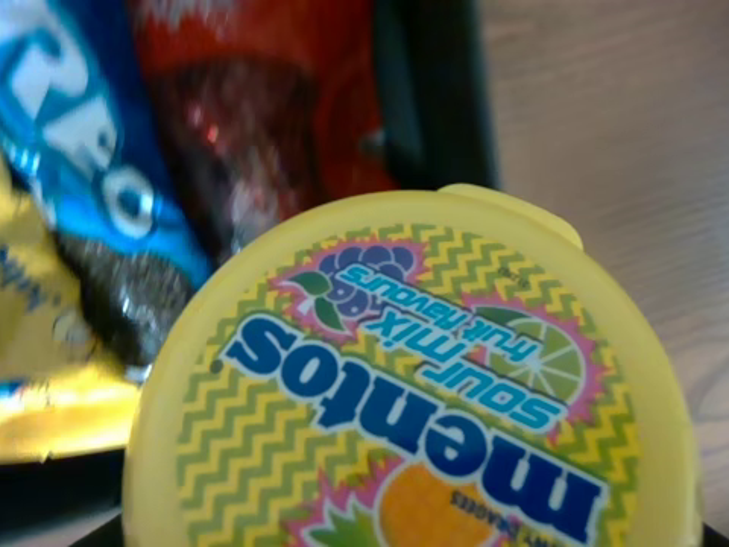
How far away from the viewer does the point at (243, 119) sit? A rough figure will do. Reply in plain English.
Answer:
Looks like 0.14 m.
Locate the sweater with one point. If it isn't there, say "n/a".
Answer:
n/a
